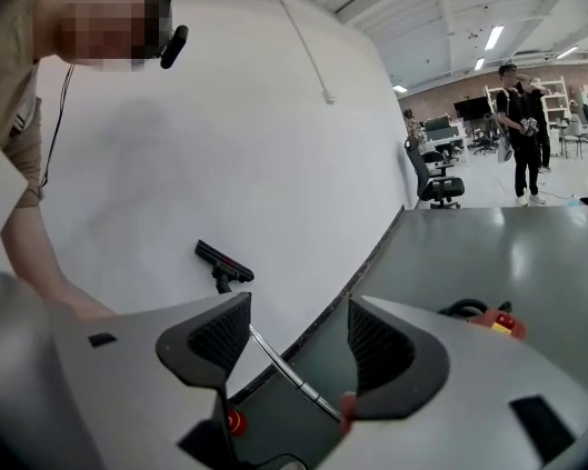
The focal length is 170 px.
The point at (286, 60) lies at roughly 0.712 m from the camera.
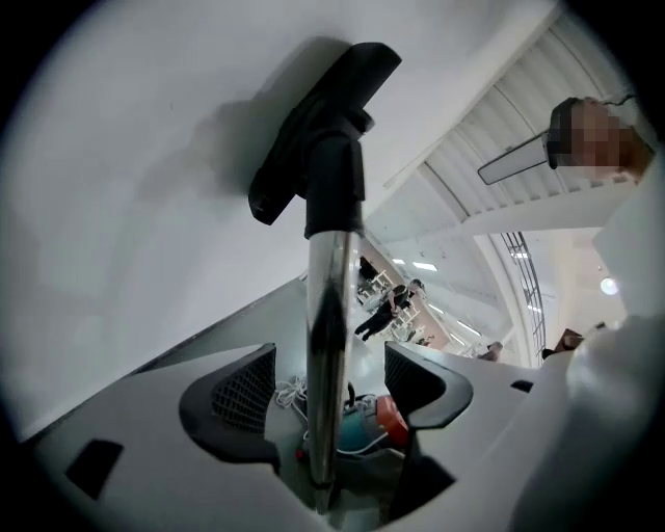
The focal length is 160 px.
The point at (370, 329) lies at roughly 3.176 m from the camera.
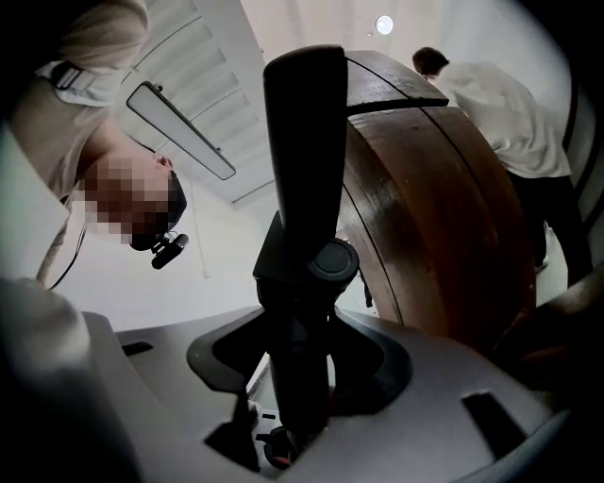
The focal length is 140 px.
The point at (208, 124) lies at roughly 1.017 m from the camera.
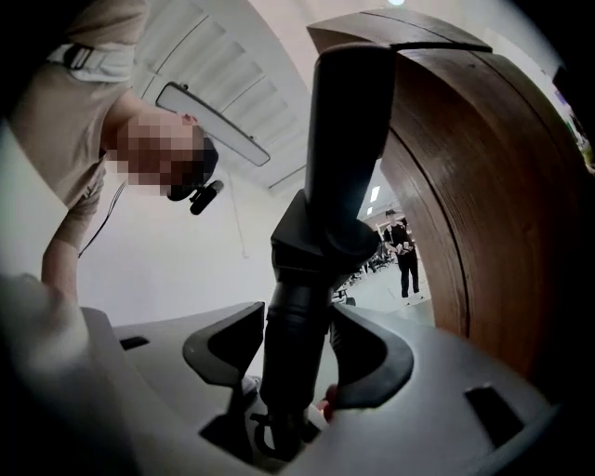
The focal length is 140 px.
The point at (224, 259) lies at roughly 1.220 m from the camera.
